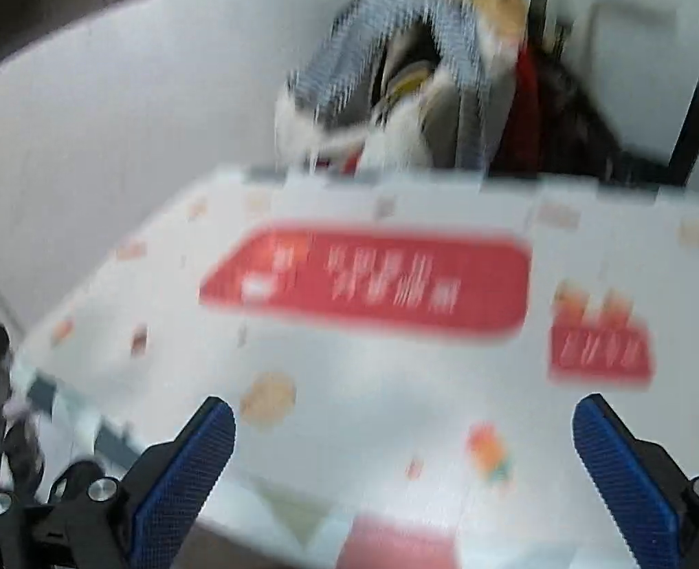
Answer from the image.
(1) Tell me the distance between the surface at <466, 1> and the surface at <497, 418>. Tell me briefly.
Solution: Estimated: 99.1 centimeters.
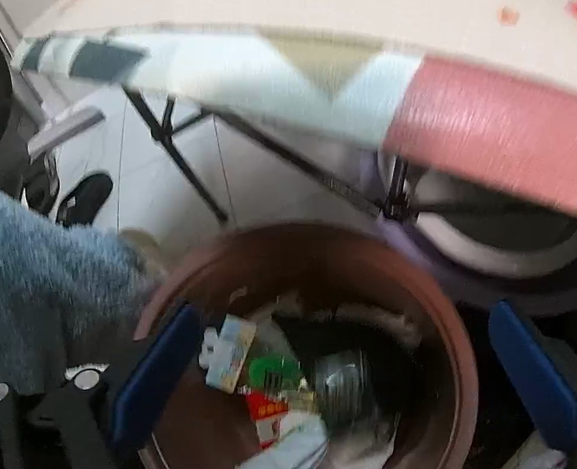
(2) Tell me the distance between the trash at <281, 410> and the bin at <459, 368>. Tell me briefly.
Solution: Estimated: 20.6 centimeters.
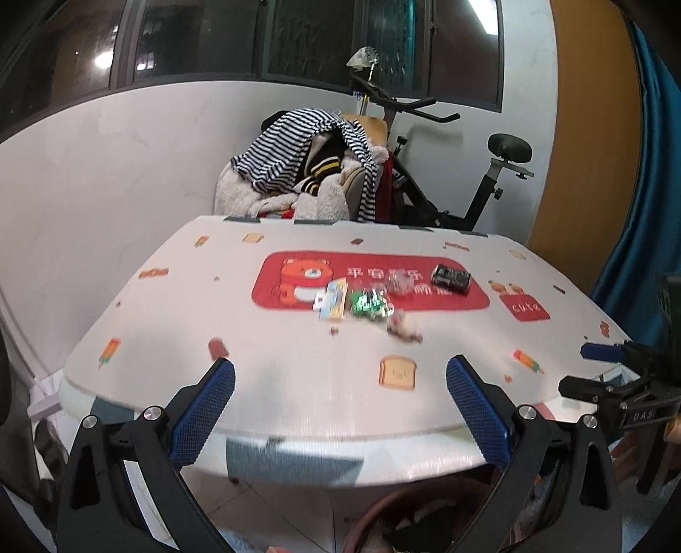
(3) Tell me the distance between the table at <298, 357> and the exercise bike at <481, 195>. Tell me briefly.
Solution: Estimated: 106.7 centimeters.
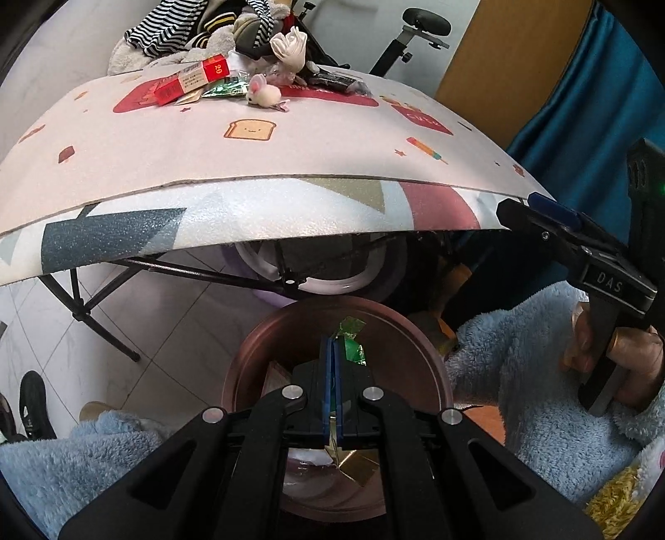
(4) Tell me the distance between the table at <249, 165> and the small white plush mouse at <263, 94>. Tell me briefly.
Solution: Estimated: 11.8 centimeters.
